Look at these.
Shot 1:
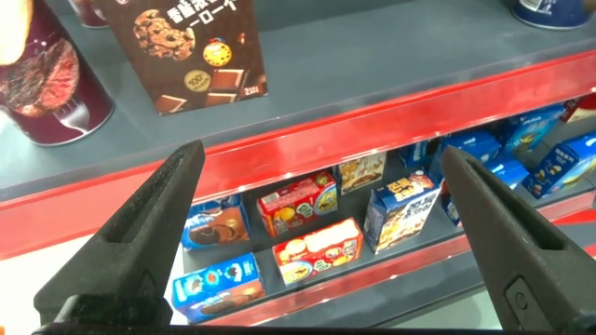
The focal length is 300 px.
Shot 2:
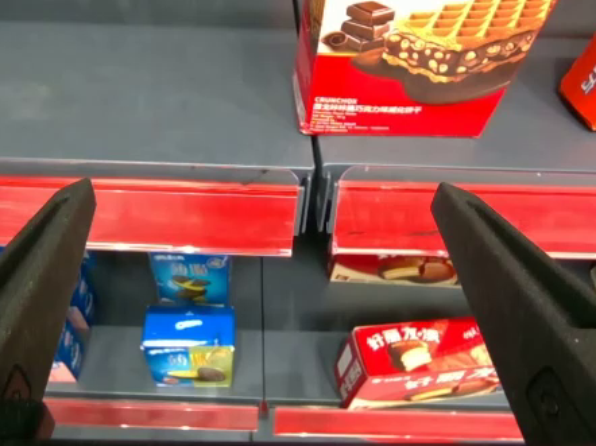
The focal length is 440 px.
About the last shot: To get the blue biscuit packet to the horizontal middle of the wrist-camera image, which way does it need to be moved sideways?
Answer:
right
